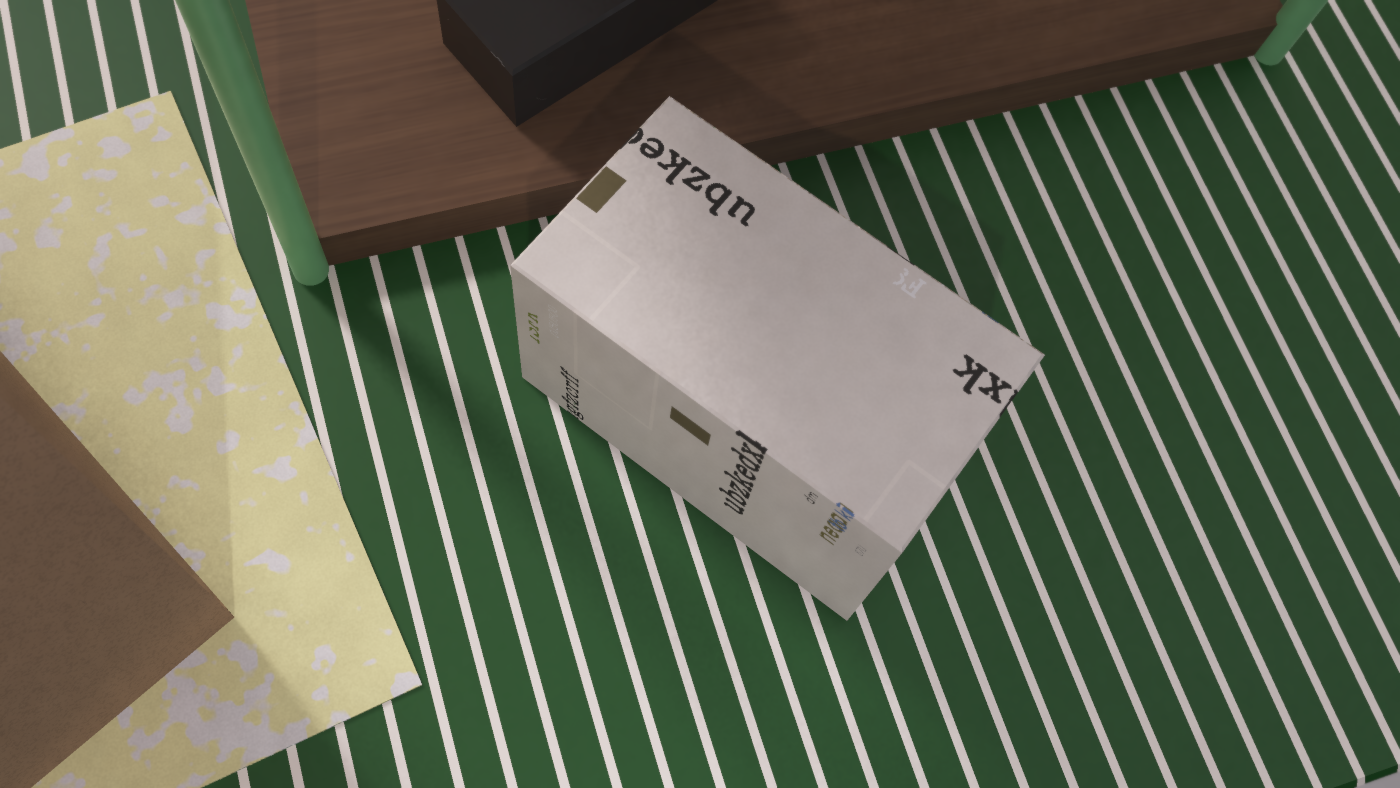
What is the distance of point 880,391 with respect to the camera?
1.104 ft

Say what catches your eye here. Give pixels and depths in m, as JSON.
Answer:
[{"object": "box", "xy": [761, 353], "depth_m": 0.338}]

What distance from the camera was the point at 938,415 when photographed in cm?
33.5

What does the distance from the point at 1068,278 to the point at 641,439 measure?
0.15 metres

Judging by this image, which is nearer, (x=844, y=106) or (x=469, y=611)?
(x=469, y=611)

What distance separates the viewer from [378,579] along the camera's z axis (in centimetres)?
38.4

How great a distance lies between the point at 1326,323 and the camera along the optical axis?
1.442 ft

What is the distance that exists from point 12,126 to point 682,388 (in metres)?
0.25

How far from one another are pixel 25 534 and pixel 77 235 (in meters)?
0.18

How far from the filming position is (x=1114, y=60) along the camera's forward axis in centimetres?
45.0

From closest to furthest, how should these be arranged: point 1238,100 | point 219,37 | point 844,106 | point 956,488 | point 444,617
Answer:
point 219,37
point 444,617
point 956,488
point 844,106
point 1238,100

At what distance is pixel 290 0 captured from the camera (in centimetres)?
43.4

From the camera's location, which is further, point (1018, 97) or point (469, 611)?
point (1018, 97)

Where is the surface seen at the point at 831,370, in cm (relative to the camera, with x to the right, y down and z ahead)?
(3.3, -0.6, 33.8)

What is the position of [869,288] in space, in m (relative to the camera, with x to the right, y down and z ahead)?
(0.043, -0.027, 0.347)

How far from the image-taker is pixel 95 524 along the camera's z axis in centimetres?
28.0

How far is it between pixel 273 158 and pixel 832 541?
0.17 metres

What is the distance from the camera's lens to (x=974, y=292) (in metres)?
0.43
